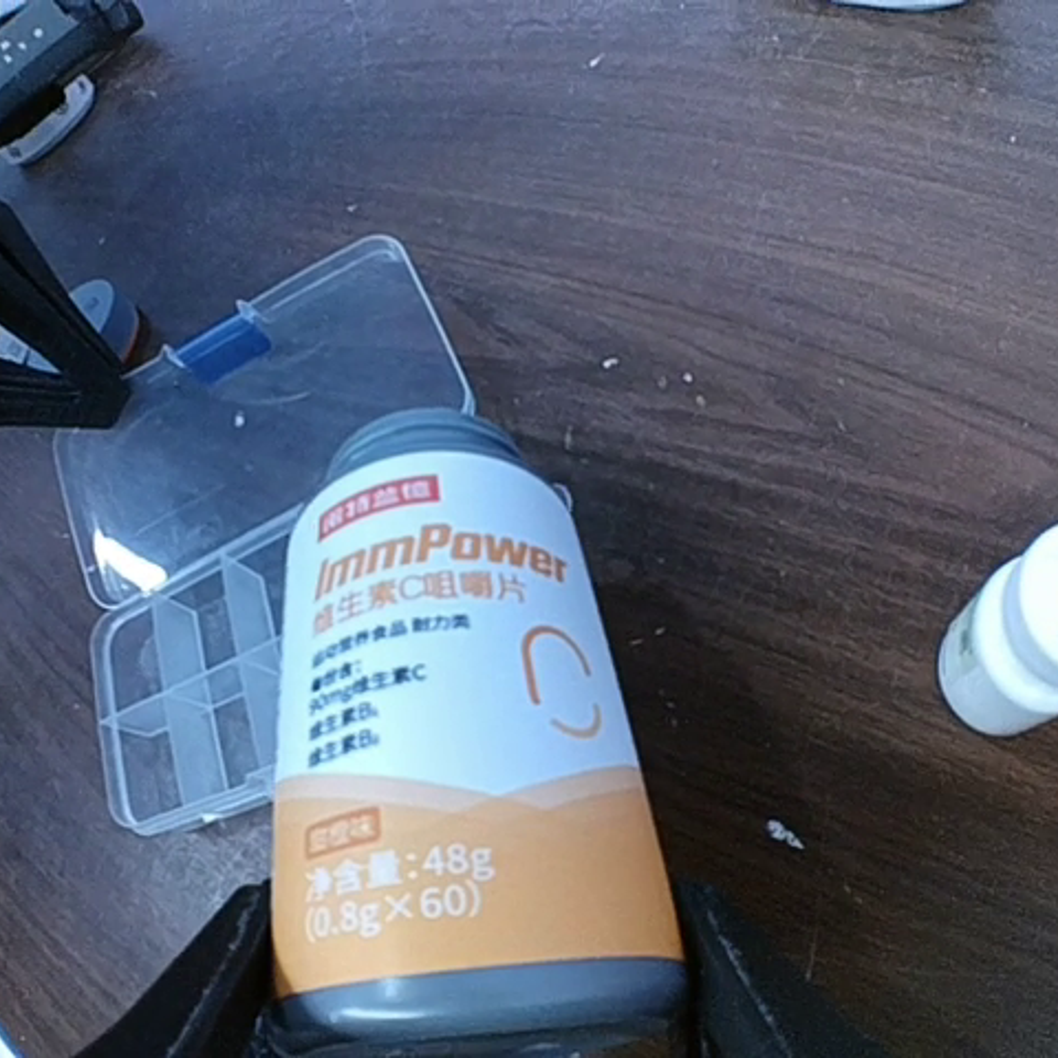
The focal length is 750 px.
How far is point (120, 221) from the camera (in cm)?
33.3
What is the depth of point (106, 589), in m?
0.223
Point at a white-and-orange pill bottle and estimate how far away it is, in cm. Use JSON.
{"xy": [457, 730], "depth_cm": 8.2}
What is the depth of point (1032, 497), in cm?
14.0
